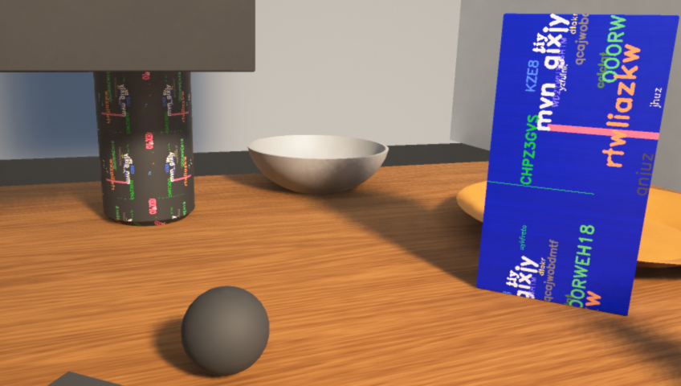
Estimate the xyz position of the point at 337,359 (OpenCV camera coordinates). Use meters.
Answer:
(-0.001, 0.081, 0.278)

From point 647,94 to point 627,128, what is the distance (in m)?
0.020

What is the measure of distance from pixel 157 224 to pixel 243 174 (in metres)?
0.197

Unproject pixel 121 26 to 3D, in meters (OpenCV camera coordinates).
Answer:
(-0.122, -0.093, 0.320)

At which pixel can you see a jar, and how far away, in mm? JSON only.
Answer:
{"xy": [145, 146], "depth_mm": 444}

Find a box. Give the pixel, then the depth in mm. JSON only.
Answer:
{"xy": [573, 155], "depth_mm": 326}

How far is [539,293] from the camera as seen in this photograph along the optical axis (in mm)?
351

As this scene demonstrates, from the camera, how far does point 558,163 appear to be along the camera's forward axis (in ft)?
1.083

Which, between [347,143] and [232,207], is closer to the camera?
[232,207]

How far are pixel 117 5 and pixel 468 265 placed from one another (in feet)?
0.912

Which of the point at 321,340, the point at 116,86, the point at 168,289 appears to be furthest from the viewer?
the point at 116,86

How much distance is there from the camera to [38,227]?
0.454 m

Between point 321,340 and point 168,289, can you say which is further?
point 168,289

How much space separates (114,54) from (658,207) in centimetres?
48.0

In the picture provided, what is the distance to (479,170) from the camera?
2.377 ft

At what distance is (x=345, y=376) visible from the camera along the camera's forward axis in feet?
0.867

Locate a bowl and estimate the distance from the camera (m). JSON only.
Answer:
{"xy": [317, 170], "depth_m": 0.536}

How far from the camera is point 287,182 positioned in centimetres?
56.1

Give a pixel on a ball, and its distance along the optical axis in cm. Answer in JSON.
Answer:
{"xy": [225, 330], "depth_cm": 24.3}

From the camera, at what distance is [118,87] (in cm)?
43.1

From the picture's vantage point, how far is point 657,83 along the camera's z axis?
302 millimetres
